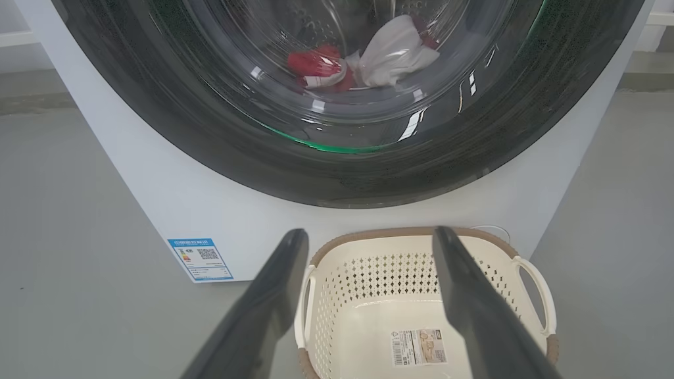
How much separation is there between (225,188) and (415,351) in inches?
14.21

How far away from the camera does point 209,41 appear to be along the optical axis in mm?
330

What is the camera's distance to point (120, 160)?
0.412 meters

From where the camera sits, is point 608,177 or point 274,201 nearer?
point 274,201

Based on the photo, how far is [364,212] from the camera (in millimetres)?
467

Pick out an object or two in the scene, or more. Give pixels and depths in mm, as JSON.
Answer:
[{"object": "basket", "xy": [376, 264], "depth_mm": 515}, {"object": "washing machine door", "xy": [146, 106], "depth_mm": 325}]

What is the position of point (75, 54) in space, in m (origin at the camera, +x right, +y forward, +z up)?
(-0.258, 0.328, 0.133)

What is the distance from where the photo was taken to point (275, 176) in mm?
375

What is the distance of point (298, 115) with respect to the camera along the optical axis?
375 millimetres

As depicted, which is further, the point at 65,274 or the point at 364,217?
the point at 65,274

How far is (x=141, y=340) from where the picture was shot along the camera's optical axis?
54.5 cm

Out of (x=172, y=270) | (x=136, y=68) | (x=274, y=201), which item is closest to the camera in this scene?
(x=136, y=68)

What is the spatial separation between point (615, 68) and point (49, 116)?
147.8cm

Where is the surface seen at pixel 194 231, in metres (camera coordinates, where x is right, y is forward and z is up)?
(-0.210, 0.499, -0.063)

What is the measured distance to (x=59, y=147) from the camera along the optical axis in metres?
0.984

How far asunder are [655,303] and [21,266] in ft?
3.931

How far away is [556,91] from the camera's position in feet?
0.914
